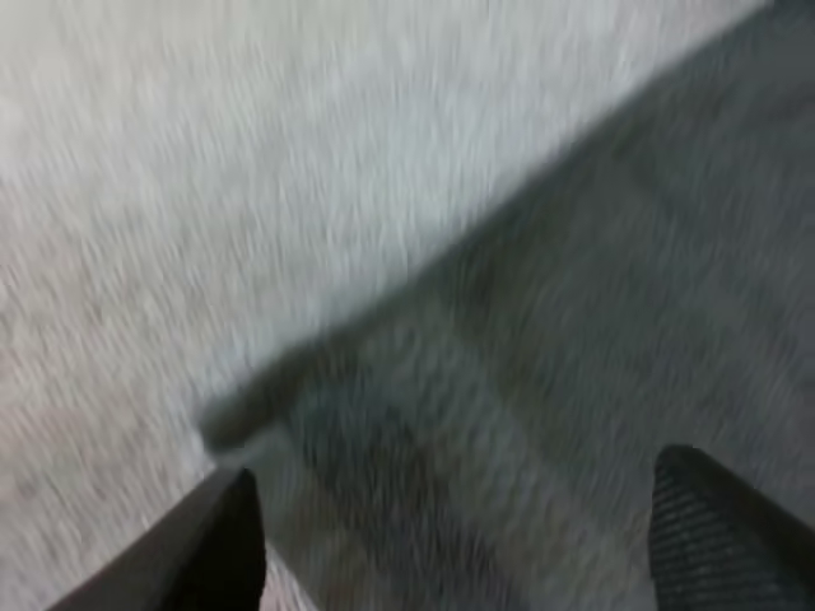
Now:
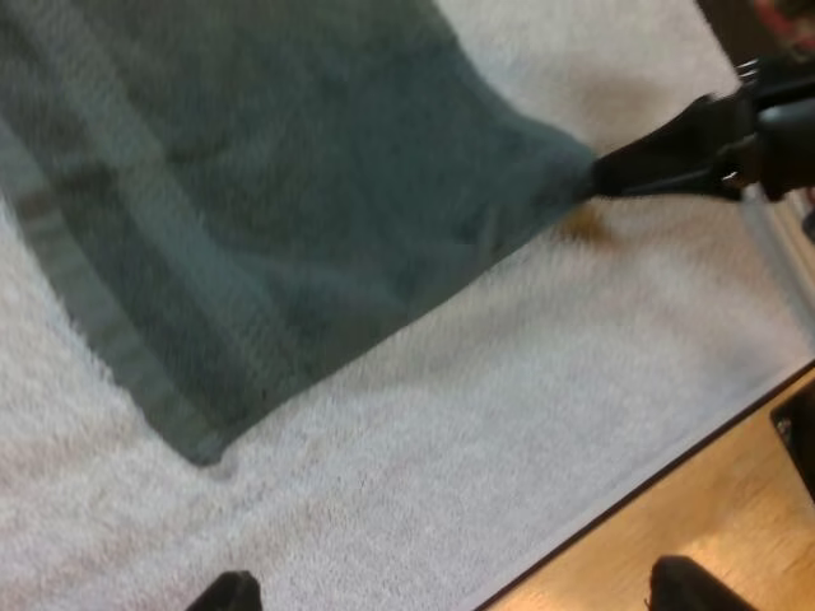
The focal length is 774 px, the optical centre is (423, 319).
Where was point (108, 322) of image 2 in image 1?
out of view
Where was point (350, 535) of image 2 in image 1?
out of view
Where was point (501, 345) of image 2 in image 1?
out of view
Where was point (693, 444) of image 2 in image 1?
out of view
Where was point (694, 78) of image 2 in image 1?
out of view
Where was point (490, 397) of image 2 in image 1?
out of view
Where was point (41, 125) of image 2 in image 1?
out of view
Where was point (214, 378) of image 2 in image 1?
out of view
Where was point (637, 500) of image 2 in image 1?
out of view
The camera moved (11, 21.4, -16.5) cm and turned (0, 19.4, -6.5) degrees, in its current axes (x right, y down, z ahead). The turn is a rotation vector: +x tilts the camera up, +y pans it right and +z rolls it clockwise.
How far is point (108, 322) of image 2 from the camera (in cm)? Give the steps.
In image 1: out of view, so can't triangulate
Depth ≈ 33.1 cm
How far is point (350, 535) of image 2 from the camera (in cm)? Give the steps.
In image 1: out of view, so can't triangulate
Depth ≈ 35.7 cm
